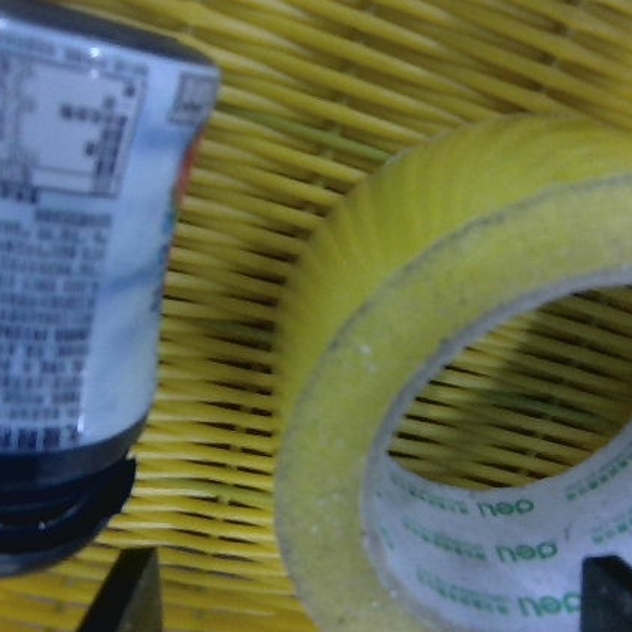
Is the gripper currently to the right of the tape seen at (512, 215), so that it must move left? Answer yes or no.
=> No
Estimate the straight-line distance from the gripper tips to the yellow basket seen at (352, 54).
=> Approximately 0.111 m
